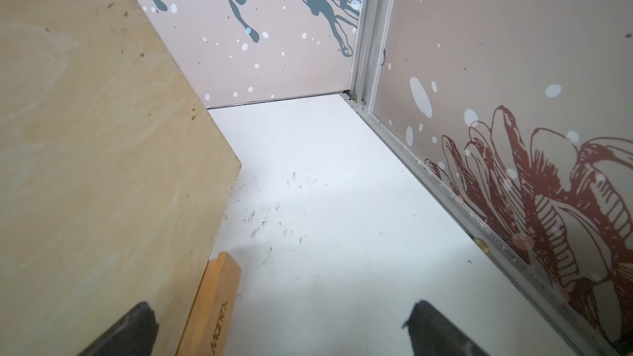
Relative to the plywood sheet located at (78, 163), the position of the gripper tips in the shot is lower.
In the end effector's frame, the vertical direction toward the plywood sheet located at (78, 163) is up.
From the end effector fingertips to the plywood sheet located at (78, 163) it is 10.2 cm.
